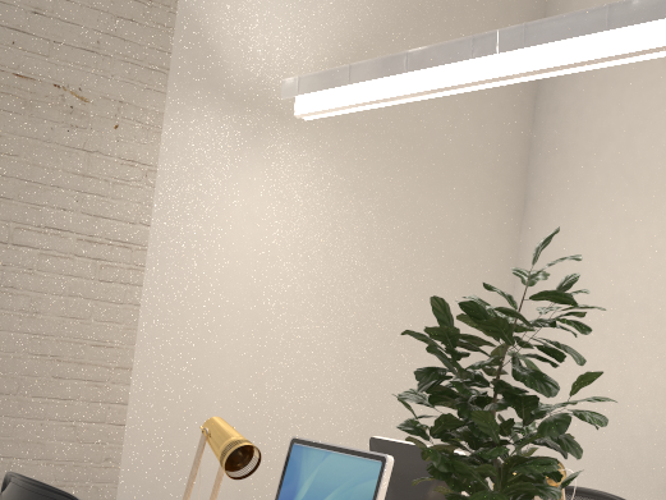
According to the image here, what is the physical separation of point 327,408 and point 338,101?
4.61 feet

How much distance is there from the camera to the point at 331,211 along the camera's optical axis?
4.93 metres

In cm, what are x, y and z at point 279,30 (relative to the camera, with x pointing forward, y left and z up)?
(479, 22, 90)

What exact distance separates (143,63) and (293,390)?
4.76 feet

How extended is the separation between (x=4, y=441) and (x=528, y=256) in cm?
265

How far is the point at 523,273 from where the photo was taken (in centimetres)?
253

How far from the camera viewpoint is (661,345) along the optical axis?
15.7ft

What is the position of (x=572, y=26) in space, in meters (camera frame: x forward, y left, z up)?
(3.21, -0.67, 0.63)

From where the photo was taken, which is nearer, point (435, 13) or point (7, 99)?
point (7, 99)

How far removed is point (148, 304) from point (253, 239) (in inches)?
21.1

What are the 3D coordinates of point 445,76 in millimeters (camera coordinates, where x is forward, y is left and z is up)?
(3731, -368, 563)

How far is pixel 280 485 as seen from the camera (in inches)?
135

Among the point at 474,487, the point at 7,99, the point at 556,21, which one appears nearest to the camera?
the point at 474,487

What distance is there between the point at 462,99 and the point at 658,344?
4.88 feet

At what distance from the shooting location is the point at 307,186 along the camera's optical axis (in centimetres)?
486

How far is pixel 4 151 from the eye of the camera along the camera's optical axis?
162 inches

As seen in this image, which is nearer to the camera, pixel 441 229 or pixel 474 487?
pixel 474 487

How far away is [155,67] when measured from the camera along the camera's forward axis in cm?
446

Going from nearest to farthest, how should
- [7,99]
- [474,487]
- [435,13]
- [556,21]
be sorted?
1. [474,487]
2. [556,21]
3. [7,99]
4. [435,13]

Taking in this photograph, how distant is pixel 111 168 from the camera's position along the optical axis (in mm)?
4347

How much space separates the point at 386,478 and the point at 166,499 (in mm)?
1632

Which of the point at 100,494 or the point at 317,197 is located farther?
the point at 317,197

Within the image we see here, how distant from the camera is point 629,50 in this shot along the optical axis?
3.11 meters
